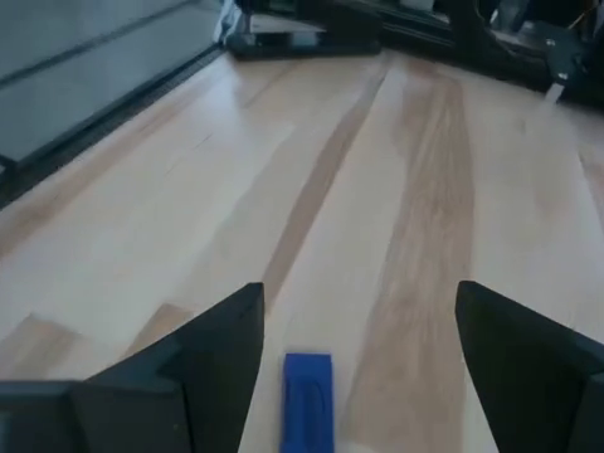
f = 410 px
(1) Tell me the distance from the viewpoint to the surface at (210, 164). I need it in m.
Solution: 0.257 m
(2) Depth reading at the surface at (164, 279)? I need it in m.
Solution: 0.192 m
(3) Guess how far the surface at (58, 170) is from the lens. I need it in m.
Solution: 0.236 m
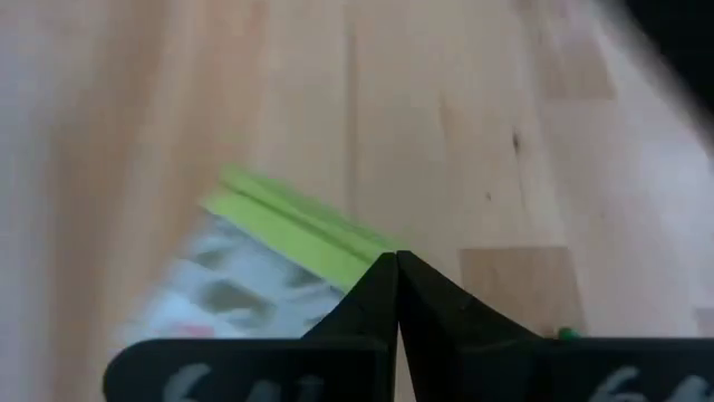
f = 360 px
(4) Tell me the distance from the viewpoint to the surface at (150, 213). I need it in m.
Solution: 0.144 m
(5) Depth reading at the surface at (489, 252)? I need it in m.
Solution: 0.145 m
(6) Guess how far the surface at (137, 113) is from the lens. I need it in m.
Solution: 0.163 m
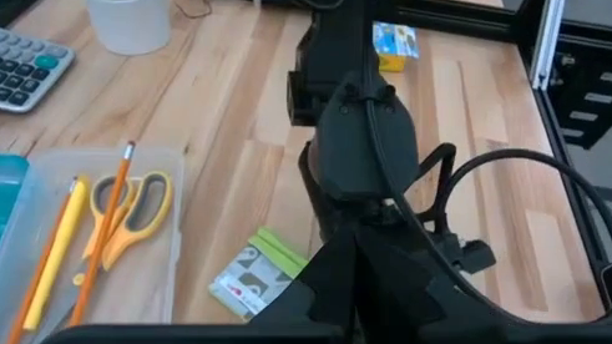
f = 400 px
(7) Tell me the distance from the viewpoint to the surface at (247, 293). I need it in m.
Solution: 0.338 m
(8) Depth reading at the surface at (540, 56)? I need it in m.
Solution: 0.583 m
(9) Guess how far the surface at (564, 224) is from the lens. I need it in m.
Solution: 0.424 m
